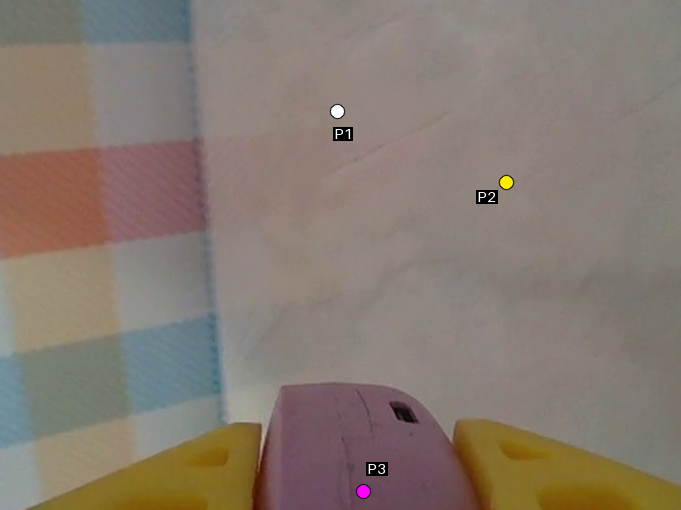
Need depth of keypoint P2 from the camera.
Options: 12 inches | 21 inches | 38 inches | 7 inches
7 inches
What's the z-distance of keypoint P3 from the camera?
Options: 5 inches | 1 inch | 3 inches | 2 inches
3 inches
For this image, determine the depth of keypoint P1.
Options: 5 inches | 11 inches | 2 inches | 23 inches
11 inches
